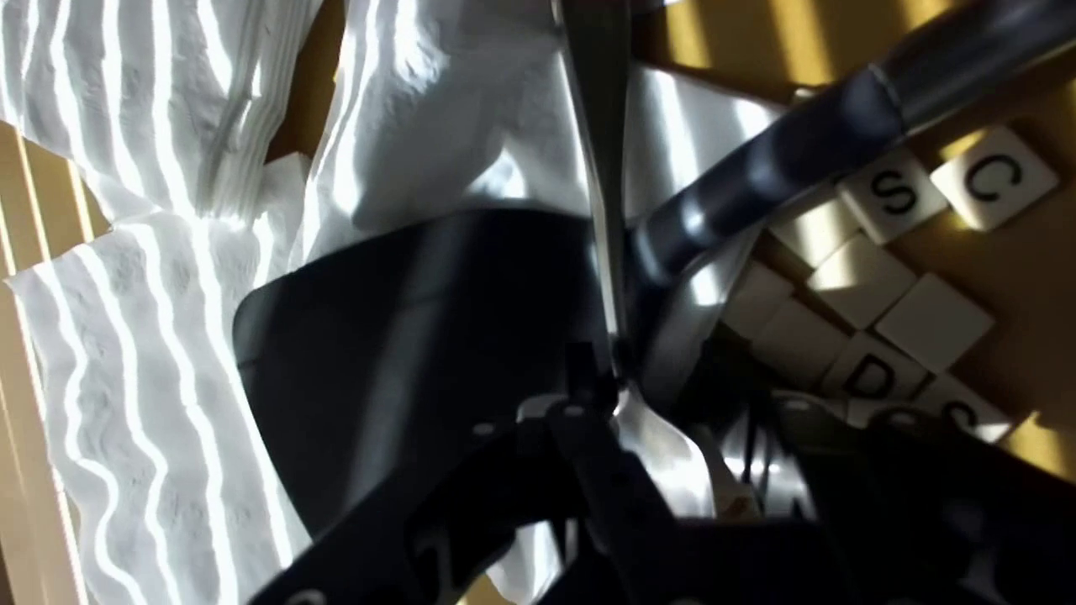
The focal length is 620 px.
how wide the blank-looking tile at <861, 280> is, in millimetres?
approximately 19 millimetres
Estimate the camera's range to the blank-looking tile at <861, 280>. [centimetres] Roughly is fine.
approximately 16 centimetres
